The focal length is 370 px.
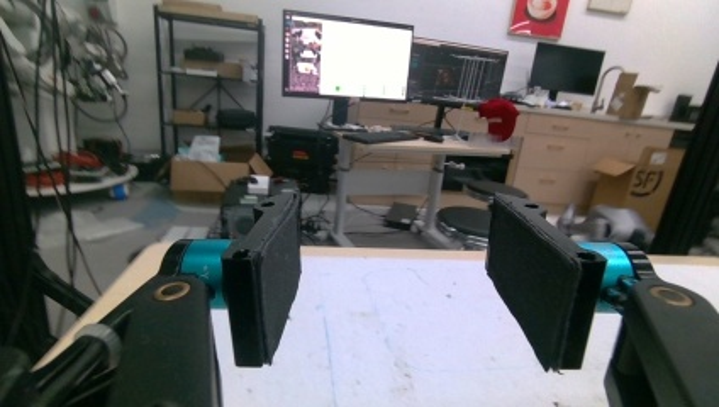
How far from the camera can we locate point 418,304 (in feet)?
1.300

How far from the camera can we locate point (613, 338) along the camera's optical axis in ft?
1.218

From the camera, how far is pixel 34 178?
2.066 metres

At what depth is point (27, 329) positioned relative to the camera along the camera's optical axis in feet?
3.256

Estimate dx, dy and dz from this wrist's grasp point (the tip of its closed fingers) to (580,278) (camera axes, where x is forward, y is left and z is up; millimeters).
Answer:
(-46, -31, -7)

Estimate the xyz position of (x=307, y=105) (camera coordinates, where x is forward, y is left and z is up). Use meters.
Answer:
(3.133, 0.444, 0.828)

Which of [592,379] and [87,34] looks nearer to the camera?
[592,379]

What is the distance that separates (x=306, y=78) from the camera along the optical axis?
1.710 m

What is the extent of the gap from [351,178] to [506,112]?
84.4 cm

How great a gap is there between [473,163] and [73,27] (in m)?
3.047

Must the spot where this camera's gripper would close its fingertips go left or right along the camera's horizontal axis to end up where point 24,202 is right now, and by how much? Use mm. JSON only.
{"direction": "left", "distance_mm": 866}

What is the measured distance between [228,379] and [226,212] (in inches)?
52.71

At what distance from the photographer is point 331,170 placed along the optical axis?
2924 millimetres

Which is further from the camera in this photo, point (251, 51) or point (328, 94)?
point (251, 51)

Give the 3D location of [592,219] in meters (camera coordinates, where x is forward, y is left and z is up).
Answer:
(2.398, -1.525, -0.107)

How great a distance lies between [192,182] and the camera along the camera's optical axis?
2447mm

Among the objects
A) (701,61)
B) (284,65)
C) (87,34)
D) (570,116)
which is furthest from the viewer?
(701,61)

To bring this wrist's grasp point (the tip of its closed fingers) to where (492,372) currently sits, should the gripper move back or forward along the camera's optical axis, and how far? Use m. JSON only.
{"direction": "forward", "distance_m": 0.195}

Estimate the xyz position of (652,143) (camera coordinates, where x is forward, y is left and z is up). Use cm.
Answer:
(304.1, -243.4, 50.0)

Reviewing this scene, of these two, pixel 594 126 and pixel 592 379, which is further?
pixel 594 126

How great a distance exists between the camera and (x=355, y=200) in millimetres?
2816

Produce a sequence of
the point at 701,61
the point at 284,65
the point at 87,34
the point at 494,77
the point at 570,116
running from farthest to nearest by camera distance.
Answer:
1. the point at 701,61
2. the point at 570,116
3. the point at 87,34
4. the point at 494,77
5. the point at 284,65

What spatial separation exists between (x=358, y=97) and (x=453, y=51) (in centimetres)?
54.9

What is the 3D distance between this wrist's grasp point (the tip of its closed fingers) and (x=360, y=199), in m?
2.690

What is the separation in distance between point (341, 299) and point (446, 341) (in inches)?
4.52

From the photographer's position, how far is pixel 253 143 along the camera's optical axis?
3.010 metres

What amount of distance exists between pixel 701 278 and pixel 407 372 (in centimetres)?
51.6
